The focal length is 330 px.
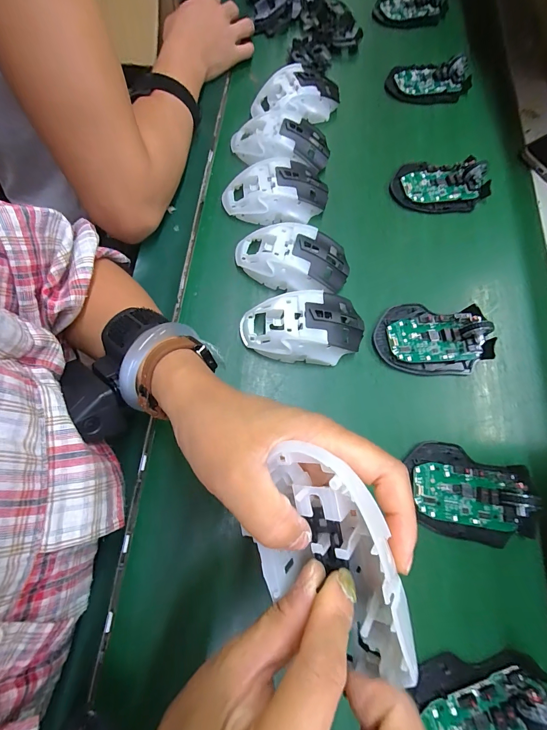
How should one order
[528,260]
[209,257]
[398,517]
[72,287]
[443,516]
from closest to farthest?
[398,517] < [72,287] < [443,516] < [209,257] < [528,260]

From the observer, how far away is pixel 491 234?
396 mm

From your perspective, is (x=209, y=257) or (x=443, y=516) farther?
(x=209, y=257)

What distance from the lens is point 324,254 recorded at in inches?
12.86

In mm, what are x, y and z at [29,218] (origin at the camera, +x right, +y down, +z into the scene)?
(-161, -97, 199)

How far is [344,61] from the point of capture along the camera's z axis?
1.486 ft

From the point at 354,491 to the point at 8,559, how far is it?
16.4 cm

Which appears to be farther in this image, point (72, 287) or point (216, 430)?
point (72, 287)

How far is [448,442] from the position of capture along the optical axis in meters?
0.32

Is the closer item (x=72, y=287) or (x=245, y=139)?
(x=72, y=287)

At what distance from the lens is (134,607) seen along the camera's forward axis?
0.26 meters

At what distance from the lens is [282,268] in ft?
1.05

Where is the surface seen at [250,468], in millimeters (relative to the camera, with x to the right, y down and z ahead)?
(-11, 45, 150)

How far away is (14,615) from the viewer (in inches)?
6.30

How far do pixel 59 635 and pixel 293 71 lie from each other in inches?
22.21

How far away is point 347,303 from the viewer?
324mm

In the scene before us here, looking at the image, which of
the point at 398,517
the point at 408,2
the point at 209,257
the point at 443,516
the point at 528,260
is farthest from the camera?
the point at 408,2

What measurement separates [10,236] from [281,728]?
271 mm

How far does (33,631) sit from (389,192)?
492mm

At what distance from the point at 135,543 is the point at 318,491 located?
19.4 centimetres

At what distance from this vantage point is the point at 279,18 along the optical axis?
440mm

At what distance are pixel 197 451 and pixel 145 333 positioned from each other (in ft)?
0.32

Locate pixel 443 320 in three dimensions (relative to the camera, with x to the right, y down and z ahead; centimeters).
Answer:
(16.7, -4.7, 34.3)
